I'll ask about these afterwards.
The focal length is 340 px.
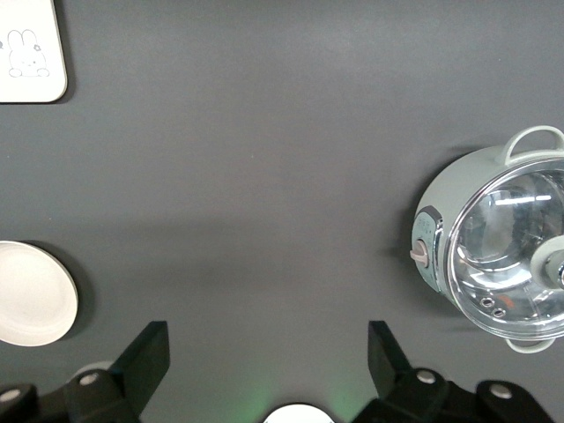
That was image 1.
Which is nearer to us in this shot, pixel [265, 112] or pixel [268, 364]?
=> Pixel [265, 112].
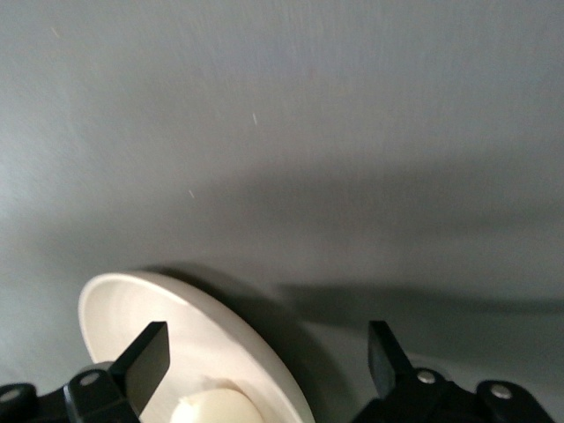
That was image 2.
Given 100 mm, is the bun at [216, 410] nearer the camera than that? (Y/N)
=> N.
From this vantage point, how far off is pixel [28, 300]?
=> ~366 mm.
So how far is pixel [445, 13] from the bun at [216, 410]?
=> ~224 mm.
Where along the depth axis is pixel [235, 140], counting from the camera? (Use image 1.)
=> ~516 mm.
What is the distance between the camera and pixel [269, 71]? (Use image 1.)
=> ~487 mm.
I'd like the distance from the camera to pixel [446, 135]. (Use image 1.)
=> ~504 mm.
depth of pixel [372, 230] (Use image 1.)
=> ~549 mm.
